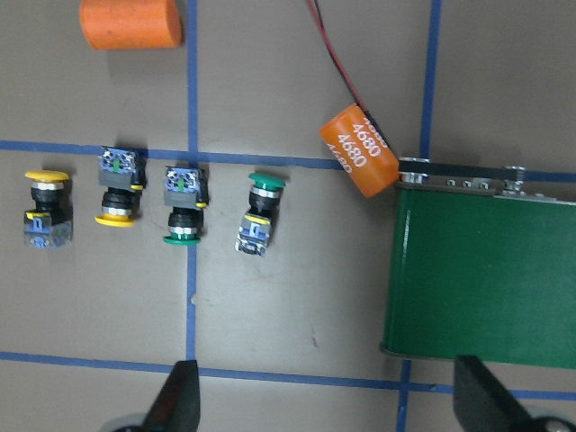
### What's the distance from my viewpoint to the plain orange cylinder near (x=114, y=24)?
about 0.378 metres

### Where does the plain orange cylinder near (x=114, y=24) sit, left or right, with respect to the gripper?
left

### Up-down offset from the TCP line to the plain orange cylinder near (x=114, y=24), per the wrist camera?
up: 0.207 metres

